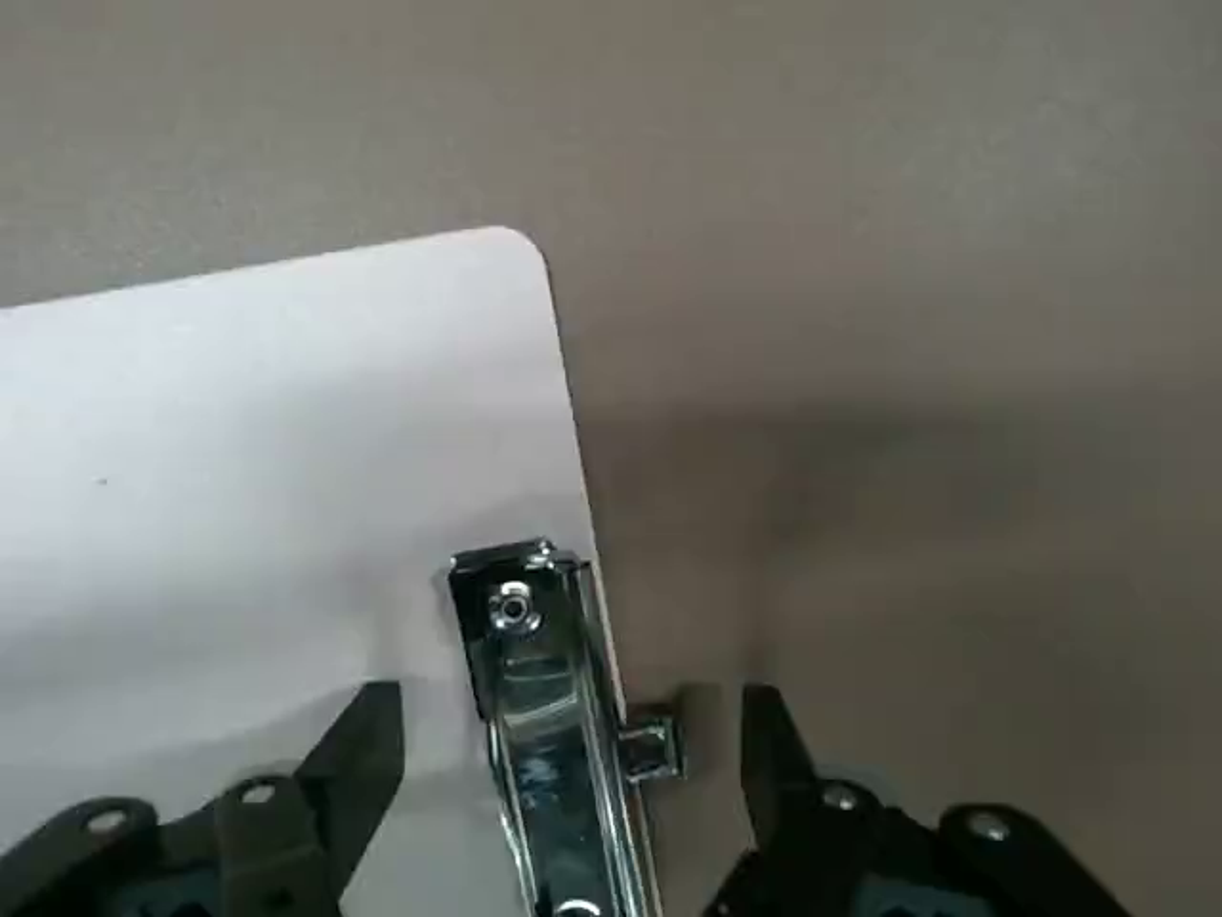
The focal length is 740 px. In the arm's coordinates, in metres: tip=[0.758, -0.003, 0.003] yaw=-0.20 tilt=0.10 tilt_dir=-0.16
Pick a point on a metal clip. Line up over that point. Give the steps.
Metal clip: pixel (554, 725)
Where the gripper would land: (575, 709)
Offset right in the image ≈ -0.004 m
Offset up in the image ≈ 0.001 m
Image right, in the arm's axes = (cos(yaw), sin(yaw)) = (cos(-0.20), sin(-0.20)) = (0.980, -0.199)
Image up, in the arm's axes = (-sin(yaw), cos(yaw)) = (0.199, 0.980)
Move = offset right × image right + offset up × image up = -0.004 × (0.980, -0.199) + 0.001 × (0.199, 0.980) = (-0.004, 0.002) m
Target = tip + move = (0.758, -0.003) + (-0.004, 0.002) = (0.754, -0.001) m
Length of the move = √((-0.004)² + 0.002²) = 0.004 m
Lined up before moving (within 0.02 m)? 0.004 < 0.02, so yes
